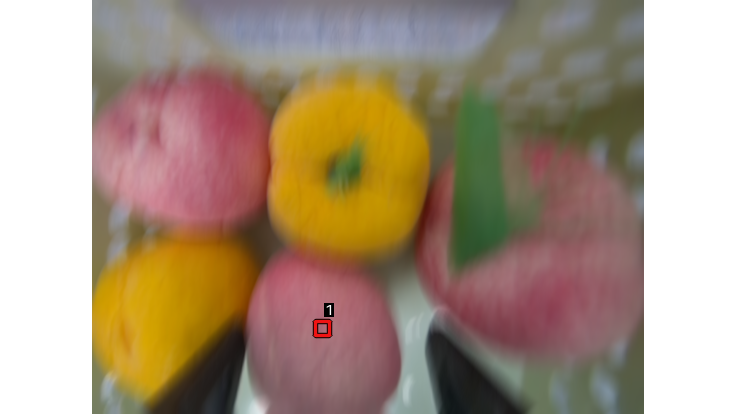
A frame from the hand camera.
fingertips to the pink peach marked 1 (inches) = left: 0.2, up: 0.8, back: 0.5
